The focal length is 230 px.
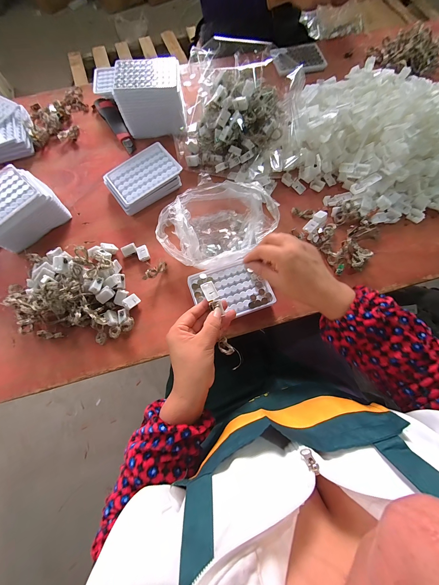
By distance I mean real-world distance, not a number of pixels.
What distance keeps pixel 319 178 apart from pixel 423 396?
0.424 metres

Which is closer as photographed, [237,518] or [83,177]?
[237,518]

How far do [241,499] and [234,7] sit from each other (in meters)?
1.182

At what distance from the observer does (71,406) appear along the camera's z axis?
0.833 metres

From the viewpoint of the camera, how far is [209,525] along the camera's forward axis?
0.641 feet

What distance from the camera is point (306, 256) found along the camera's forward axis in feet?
0.997

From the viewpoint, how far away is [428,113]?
17.02 inches

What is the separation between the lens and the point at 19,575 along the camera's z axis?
68.7cm

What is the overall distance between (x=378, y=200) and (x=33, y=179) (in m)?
0.676

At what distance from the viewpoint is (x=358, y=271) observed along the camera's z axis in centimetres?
42.7

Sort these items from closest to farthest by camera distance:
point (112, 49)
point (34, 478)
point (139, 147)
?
point (139, 147) → point (34, 478) → point (112, 49)

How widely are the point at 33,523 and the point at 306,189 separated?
124.1 centimetres

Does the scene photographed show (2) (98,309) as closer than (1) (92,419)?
Yes

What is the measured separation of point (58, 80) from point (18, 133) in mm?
1876

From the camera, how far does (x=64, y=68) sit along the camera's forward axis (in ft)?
5.532

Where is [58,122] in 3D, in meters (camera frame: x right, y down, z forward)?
(-0.376, -0.398, 0.539)

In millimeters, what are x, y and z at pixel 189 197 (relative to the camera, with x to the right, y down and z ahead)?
(-56, -179, 434)

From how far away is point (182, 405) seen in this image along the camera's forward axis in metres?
0.283

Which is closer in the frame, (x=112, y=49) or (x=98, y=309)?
(x=98, y=309)

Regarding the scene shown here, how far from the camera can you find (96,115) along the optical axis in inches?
21.96

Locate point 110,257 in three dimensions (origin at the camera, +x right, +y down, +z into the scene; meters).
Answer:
(-0.195, -0.063, 0.412)

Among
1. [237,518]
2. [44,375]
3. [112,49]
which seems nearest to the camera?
[237,518]

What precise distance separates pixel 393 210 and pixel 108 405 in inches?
40.38
